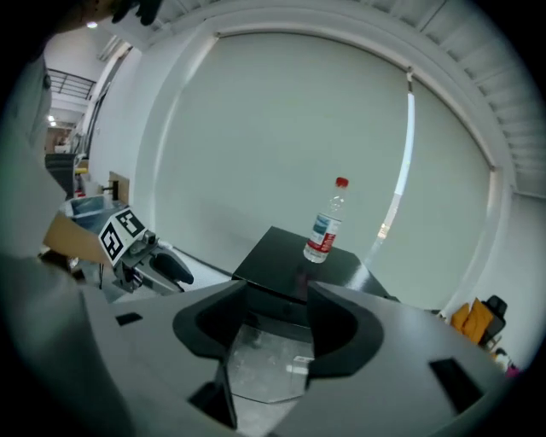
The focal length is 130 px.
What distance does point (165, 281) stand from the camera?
0.172 m

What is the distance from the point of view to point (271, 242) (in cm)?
37.6

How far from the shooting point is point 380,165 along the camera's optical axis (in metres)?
0.626

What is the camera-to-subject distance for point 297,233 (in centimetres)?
79.5

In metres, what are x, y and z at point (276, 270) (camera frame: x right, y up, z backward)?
(0.002, -0.102, -0.250)

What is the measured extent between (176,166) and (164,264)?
93.2cm

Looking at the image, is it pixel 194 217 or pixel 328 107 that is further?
pixel 194 217

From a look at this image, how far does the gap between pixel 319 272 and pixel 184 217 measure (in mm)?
1038

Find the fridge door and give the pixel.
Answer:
[265,354]

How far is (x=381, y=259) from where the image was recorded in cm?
73.7

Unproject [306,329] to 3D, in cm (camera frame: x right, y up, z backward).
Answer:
(4.4, -15.8, -15.0)

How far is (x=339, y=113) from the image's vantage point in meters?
0.597

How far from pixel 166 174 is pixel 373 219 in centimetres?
155.1

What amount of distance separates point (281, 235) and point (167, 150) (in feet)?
3.710

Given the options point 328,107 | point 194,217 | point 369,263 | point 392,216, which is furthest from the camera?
point 194,217

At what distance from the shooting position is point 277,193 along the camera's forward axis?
0.756m

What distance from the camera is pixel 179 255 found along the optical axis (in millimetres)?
1024

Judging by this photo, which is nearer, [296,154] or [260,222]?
[296,154]
